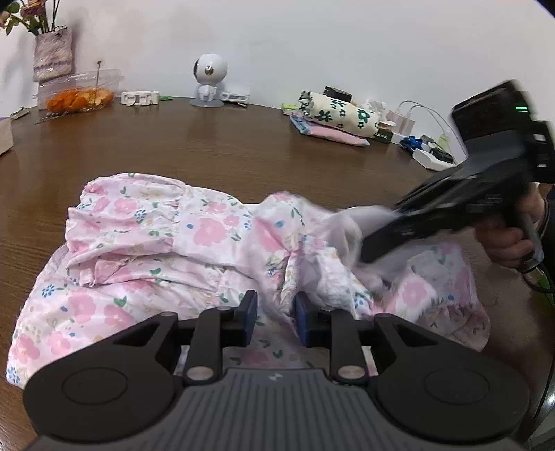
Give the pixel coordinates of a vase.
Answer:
(52, 52)

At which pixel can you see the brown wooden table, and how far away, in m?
(208, 156), 0.338 m

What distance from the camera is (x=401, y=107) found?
651 mm

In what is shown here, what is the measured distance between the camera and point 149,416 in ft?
0.133

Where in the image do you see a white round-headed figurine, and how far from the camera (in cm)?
(208, 79), 50.0 cm

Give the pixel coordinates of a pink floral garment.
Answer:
(156, 250)

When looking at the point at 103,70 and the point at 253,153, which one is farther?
the point at 103,70

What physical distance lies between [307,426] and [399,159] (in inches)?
23.97

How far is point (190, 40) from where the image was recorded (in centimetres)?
50.6

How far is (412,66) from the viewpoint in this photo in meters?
0.568

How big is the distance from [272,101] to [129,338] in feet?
2.281

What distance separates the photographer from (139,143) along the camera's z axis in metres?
0.336

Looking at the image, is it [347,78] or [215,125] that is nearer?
[215,125]

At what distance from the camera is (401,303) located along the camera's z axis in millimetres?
152

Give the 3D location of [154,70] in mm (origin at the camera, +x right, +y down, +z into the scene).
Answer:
(-330, -442, 542)

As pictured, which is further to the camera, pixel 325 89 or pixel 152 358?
pixel 325 89

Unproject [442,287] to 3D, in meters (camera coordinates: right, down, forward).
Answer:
(0.124, 0.039, 0.163)

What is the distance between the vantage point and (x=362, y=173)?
409 millimetres

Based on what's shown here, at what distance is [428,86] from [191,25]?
2.312 feet

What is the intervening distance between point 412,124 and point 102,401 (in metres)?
0.827

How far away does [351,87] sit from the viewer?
62.1cm
